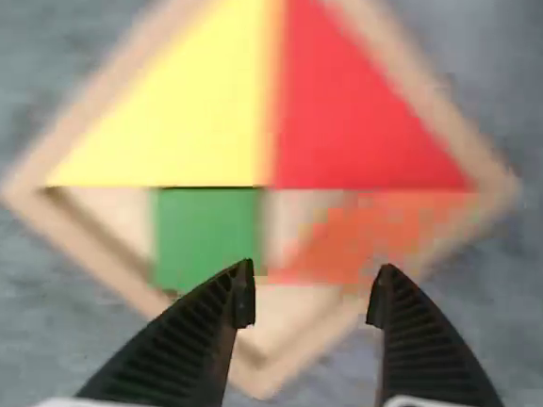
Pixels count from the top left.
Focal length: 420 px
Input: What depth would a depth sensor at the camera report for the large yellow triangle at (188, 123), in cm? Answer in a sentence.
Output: From the look of it, the large yellow triangle at (188, 123) is 13.4 centimetres from the camera.
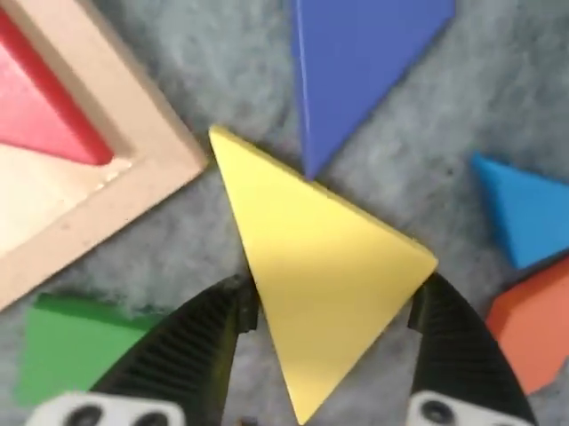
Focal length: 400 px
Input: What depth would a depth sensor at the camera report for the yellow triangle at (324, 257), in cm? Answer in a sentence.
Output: From the look of it, the yellow triangle at (324, 257) is 10.6 centimetres from the camera.
